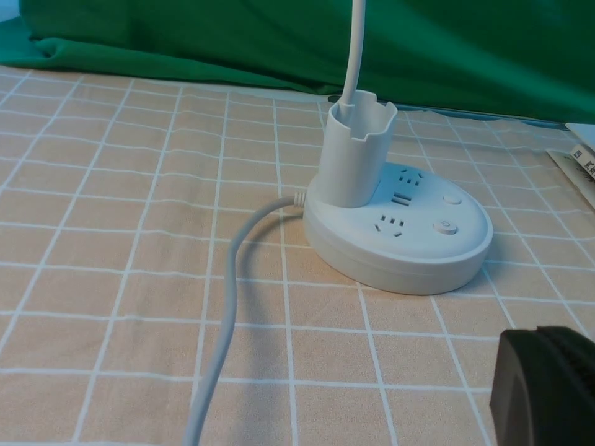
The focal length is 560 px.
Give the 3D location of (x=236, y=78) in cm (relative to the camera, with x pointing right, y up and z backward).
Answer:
(-6.6, 15.6, -61.4)

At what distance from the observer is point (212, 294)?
0.333 meters

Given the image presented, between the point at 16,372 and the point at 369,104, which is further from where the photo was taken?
the point at 369,104

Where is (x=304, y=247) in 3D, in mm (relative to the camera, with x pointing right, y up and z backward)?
(4, -17, -384)

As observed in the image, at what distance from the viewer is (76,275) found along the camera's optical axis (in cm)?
33.2

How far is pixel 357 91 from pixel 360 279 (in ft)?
0.392

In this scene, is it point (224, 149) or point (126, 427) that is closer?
point (126, 427)

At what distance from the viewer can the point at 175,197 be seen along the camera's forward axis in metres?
0.415

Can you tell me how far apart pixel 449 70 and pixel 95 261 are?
0.416m

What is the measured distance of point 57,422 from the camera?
0.251 m

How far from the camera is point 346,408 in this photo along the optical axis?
0.905 ft

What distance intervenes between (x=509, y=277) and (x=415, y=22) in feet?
0.992

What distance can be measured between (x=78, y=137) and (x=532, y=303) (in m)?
0.374

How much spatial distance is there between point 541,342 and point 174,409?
20.1 cm

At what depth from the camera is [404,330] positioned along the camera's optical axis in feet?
1.075

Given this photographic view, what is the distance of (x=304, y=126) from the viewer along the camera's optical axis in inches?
21.85

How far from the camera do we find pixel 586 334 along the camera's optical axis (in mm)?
344

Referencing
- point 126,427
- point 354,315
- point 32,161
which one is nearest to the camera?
point 126,427

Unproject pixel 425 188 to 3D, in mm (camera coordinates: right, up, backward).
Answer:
(94, 26, -405)

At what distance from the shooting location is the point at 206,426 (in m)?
0.258

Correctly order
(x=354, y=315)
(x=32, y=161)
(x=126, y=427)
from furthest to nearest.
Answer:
(x=32, y=161)
(x=354, y=315)
(x=126, y=427)

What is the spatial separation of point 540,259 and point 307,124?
0.259m

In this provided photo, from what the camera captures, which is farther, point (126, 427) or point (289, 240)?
point (289, 240)
